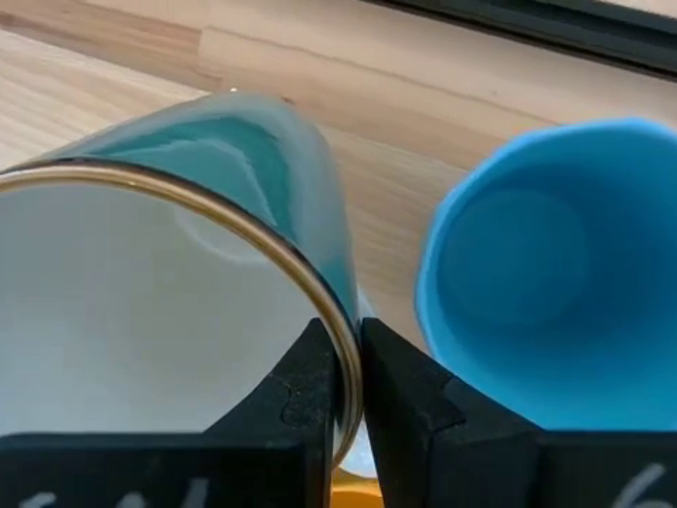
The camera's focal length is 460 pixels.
[request] how far the spot at column 177, row 352 from the bright blue mug @ column 578, row 275
[reply] Roughly 171 mm.
[request] Work out how far the bright blue mug @ column 578, row 275 is from the camera's viewpoint.
[reply] Roughly 207 mm.
[request] which of the spot at column 177, row 352 and the spot at column 131, row 481 does the camera see from farther away
[reply] The spot at column 177, row 352.
[request] Is the spot at column 360, row 43 set back farther from the camera than the spot at column 564, row 411?
[reply] Yes.
